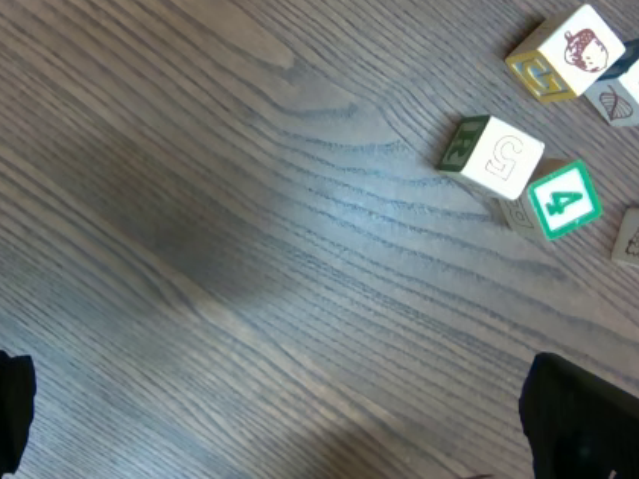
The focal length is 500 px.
To pick up the pale picture cube at (x=492, y=157), how wide is it across? In mm, please. Use a full sentence.

The width of the pale picture cube at (x=492, y=157) is 39 millimetres.

